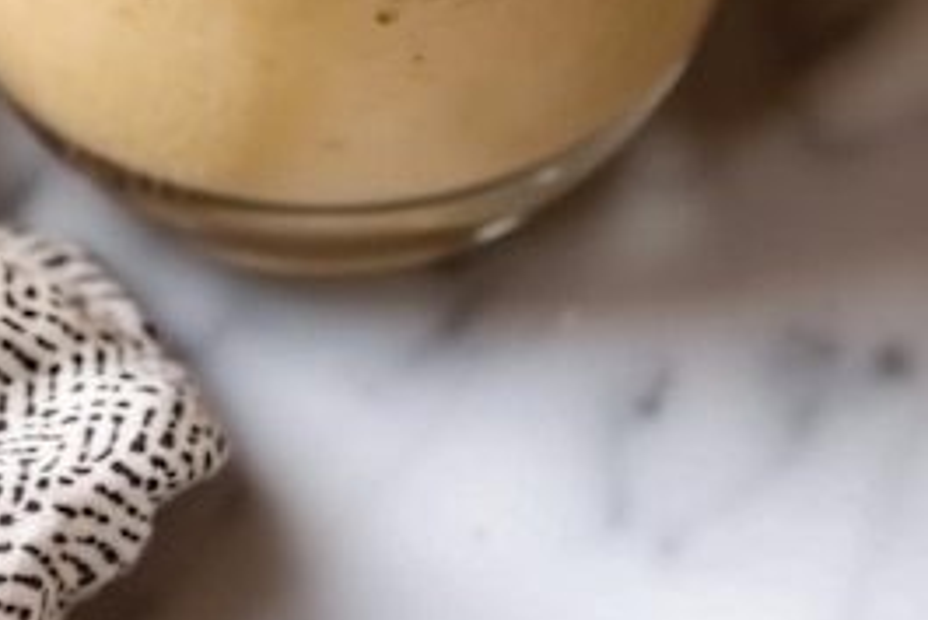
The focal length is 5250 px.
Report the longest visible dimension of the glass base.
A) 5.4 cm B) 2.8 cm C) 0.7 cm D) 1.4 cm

A

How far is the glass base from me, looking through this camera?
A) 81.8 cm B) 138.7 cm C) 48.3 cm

C

